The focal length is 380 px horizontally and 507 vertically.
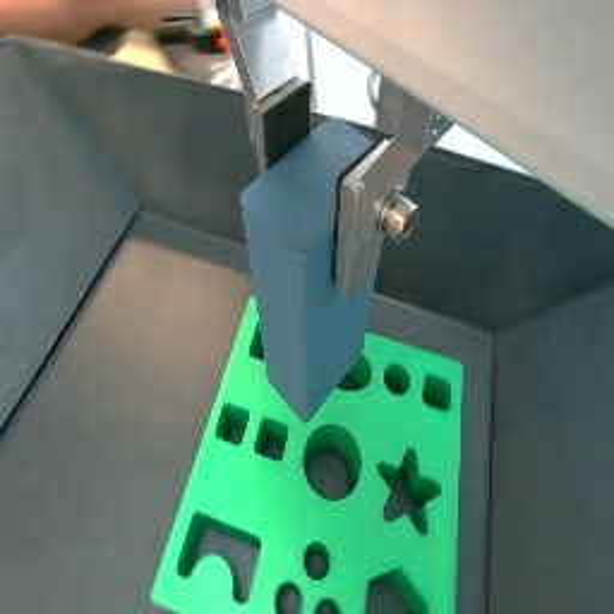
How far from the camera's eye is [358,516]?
0.32 meters

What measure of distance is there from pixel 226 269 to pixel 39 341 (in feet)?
0.73

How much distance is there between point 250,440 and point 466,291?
0.28m

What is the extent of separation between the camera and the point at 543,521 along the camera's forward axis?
32.3 cm

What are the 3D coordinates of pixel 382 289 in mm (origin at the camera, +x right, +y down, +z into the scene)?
(104, -17, 475)

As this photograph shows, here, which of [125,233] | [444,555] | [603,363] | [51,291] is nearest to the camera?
[444,555]

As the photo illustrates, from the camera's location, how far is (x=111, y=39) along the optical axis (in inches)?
19.17

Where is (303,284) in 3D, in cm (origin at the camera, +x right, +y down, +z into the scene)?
(0.1, -0.6, 13.7)

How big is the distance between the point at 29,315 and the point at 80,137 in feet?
0.61

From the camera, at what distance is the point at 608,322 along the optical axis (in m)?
0.35

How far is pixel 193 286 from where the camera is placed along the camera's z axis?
0.48 metres

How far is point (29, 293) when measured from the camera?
42.6 centimetres

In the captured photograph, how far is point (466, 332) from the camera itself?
455 millimetres

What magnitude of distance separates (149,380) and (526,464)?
397 mm

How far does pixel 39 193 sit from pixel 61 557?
1.014ft

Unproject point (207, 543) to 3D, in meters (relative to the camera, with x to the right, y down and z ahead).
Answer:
(-0.087, 0.166, 0.348)

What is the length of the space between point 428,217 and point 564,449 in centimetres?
20.9

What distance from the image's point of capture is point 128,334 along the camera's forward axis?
448 mm

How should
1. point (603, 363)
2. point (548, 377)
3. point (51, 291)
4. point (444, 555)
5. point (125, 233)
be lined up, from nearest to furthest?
point (444, 555), point (603, 363), point (548, 377), point (51, 291), point (125, 233)

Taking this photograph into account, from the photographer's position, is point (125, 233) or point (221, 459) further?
point (125, 233)

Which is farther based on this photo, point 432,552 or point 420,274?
point 420,274

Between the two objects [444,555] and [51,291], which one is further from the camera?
[51,291]

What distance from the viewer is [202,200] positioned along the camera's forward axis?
49.2cm
